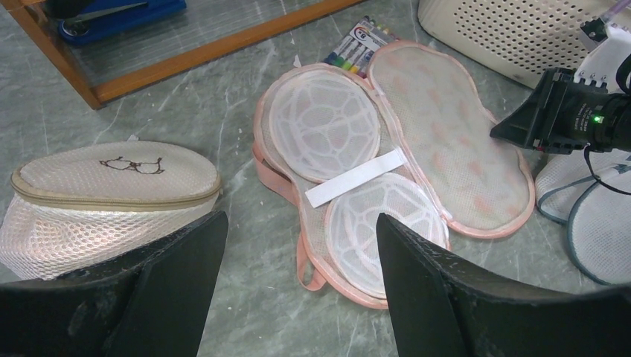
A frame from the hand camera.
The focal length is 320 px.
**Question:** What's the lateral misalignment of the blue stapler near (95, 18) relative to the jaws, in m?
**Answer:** Left: 0.262 metres.

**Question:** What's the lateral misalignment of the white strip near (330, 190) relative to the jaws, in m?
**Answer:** Right: 0.023 metres.

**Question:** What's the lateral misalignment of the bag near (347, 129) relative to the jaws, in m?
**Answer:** Right: 0.045 metres.

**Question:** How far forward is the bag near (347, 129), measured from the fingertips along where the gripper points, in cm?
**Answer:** About 22.5 centimetres.

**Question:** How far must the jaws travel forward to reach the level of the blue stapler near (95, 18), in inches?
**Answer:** About 12.3 inches.

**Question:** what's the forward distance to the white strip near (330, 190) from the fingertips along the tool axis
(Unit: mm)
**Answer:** About 156 millimetres.

